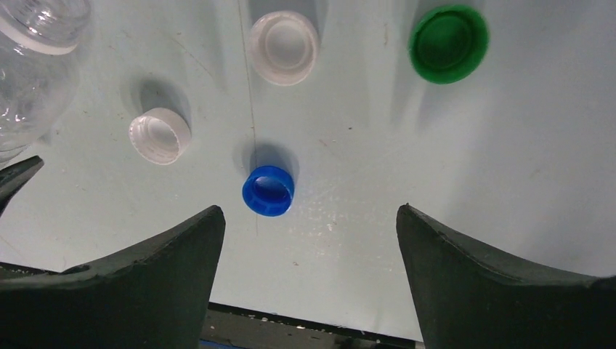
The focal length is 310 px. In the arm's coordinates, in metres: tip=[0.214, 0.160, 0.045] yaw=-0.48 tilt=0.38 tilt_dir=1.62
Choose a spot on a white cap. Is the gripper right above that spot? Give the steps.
White cap: pixel (159, 131)
Where the gripper would land: (323, 169)
Offset right in the picture ≈ -0.098 m
Offset up in the picture ≈ 0.019 m
Picture right, in the arm's axes = (cos(yaw), sin(yaw)) = (cos(-0.48), sin(-0.48)) = (0.887, -0.462)
Picture up, in the arm's axes = (-sin(yaw), cos(yaw)) = (0.462, 0.887)
Move = offset right × picture right + offset up × picture up = -0.098 × (0.887, -0.462) + 0.019 × (0.462, 0.887) = (-0.078, 0.062) m
Target = tip + move = (0.214, 0.160) + (-0.078, 0.062) = (0.136, 0.222) m
Distance to move = √((-0.078)² + 0.062²) = 0.100 m
Lined up (within 0.02 m)? 0.100 ≥ 0.02, so no
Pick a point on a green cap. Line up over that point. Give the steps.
Green cap: pixel (450, 38)
Where the gripper would land: (323, 169)
Offset right in the picture ≈ 0.055 m
Offset up in the picture ≈ 0.072 m
Picture right, in the arm's axes = (cos(yaw), sin(yaw)) = (cos(-0.48), sin(-0.48)) = (0.887, -0.462)
Picture up, in the arm's axes = (-sin(yaw), cos(yaw)) = (0.462, 0.887)
Move = offset right × picture right + offset up × picture up = 0.055 × (0.887, -0.462) + 0.072 × (0.462, 0.887) = (0.082, 0.038) m
Target = tip + move = (0.214, 0.160) + (0.082, 0.038) = (0.296, 0.198) m
Distance to move = √(0.082² + 0.038²) = 0.090 m
Lined up before moving (within 0.02 m)? 0.090 ≥ 0.02, so no
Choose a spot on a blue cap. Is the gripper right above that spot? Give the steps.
Blue cap: pixel (268, 189)
Where the gripper would land: (323, 169)
Offset right in the picture ≈ -0.033 m
Offset up in the picture ≈ -0.016 m
Picture right, in the arm's axes = (cos(yaw), sin(yaw)) = (cos(-0.48), sin(-0.48)) = (0.887, -0.462)
Picture up, in the arm's axes = (-sin(yaw), cos(yaw)) = (0.462, 0.887)
Move = offset right × picture right + offset up × picture up = -0.033 × (0.887, -0.462) + (-0.016) × (0.462, 0.887) = (-0.037, 0.001) m
Target = tip + move = (0.214, 0.160) + (-0.037, 0.001) = (0.177, 0.161) m
Distance to move = √((-0.037)² + 0.001²) = 0.037 m
Lined up (within 0.02 m)? 0.037 ≥ 0.02, so no
